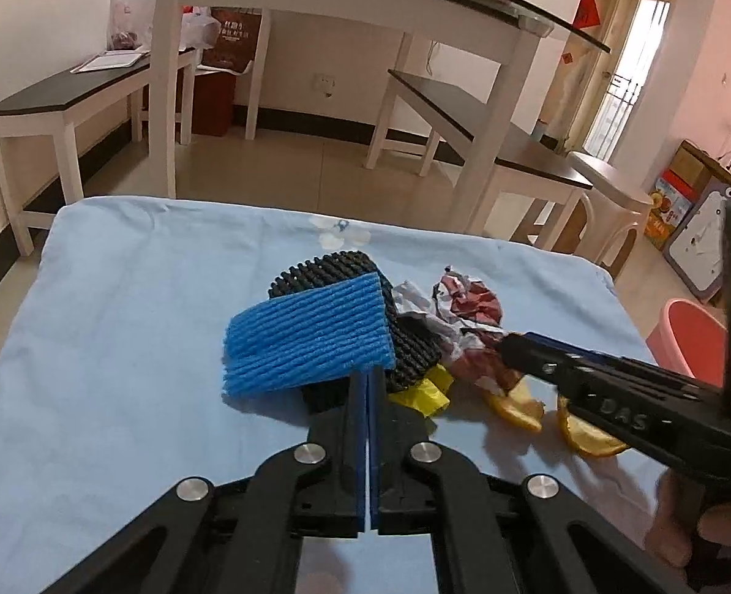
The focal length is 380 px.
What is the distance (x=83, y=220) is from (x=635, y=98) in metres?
3.382

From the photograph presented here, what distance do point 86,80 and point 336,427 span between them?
106.8 centimetres

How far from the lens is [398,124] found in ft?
5.597

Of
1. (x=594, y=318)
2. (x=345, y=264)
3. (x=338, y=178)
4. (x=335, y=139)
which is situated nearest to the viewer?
(x=345, y=264)

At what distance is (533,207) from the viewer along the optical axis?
111.0cm

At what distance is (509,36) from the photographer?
482mm

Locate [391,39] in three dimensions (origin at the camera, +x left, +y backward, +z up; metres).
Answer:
(-0.120, -1.434, 1.177)

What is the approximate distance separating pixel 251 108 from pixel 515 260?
5.030ft

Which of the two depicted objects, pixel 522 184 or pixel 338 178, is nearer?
pixel 522 184

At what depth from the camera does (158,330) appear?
0.200 meters

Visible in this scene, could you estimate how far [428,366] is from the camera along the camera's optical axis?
19.3cm

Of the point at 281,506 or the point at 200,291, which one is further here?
the point at 200,291

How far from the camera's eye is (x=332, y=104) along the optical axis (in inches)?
64.60

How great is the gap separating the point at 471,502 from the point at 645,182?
111.45 inches

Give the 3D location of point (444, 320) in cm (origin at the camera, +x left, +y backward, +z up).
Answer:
(-4.3, -20.3, -1.3)

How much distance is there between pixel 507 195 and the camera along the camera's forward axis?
173.8 centimetres

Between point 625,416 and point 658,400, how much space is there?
14 millimetres

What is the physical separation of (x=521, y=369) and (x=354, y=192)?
130.3 centimetres

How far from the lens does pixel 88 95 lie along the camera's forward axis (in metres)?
0.586

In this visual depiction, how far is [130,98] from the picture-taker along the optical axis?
1.244 metres

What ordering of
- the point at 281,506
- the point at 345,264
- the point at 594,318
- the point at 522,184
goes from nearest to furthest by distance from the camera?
1. the point at 281,506
2. the point at 345,264
3. the point at 594,318
4. the point at 522,184

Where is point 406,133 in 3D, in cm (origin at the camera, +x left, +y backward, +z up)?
(-20.6, -173.8, 81.0)

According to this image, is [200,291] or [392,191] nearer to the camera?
[200,291]
